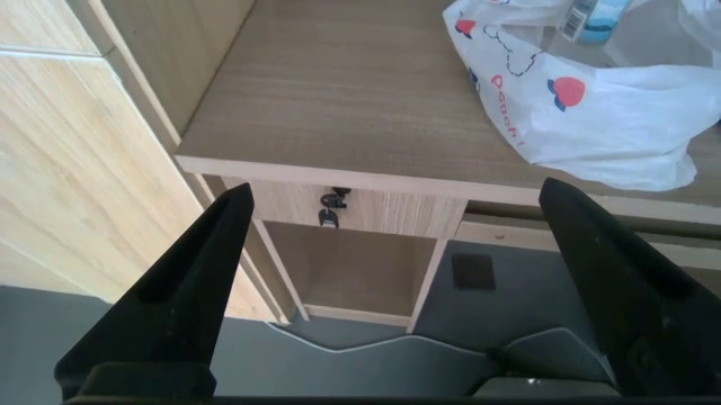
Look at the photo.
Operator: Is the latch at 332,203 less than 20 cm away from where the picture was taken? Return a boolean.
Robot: False
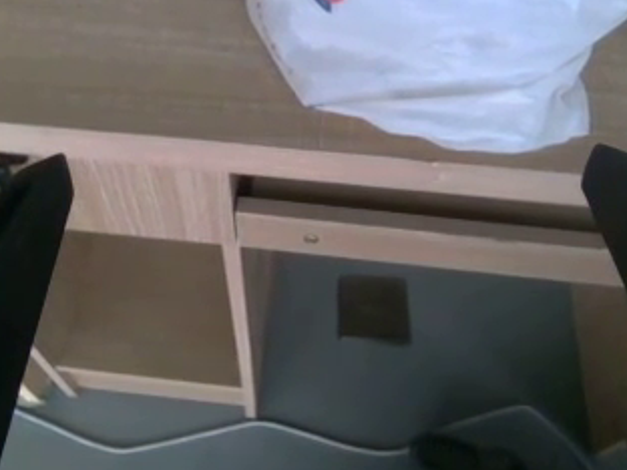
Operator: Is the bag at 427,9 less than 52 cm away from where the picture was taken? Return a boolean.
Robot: True
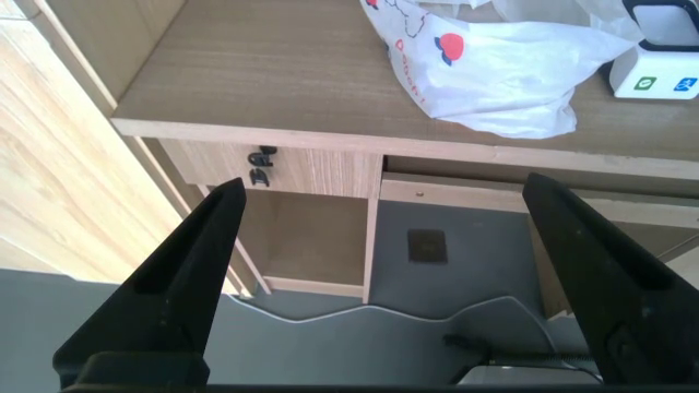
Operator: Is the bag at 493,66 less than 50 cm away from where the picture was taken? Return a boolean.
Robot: True
